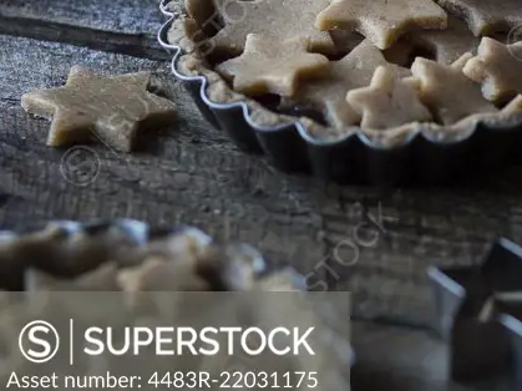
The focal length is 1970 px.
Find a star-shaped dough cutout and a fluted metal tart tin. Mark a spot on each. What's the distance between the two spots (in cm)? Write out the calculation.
Star-shaped dough cutout: pixel (99, 107), depth ≈ 54.3 cm
Fluted metal tart tin: pixel (411, 142), depth ≈ 50.5 cm
Difference across the image ≈ 8.6 cm
Depth difference = 54.3 − 50.5 = 3.8 cm
Straight-line distance = √(difference across the image² + depth difference²) = √(8.6² + 3.8²) = 9.4 cm
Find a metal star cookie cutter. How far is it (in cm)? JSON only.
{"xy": [510, 314], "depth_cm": 48.1}
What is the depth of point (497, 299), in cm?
48.4
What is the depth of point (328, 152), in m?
0.51
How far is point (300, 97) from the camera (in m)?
0.53
